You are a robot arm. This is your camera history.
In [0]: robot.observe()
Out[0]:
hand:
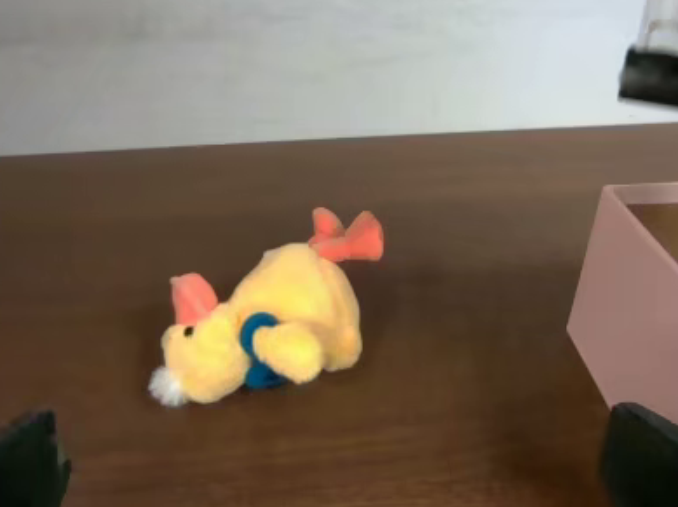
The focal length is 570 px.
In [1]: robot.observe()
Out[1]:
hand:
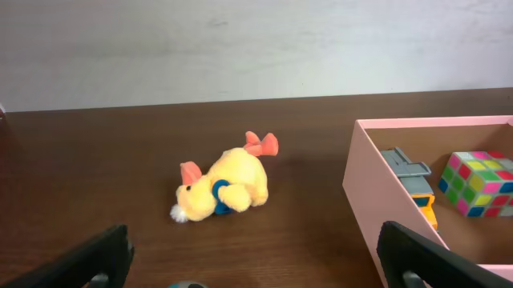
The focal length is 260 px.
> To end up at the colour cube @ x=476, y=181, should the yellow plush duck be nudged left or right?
Right
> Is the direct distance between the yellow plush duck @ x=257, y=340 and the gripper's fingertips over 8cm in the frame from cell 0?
Yes
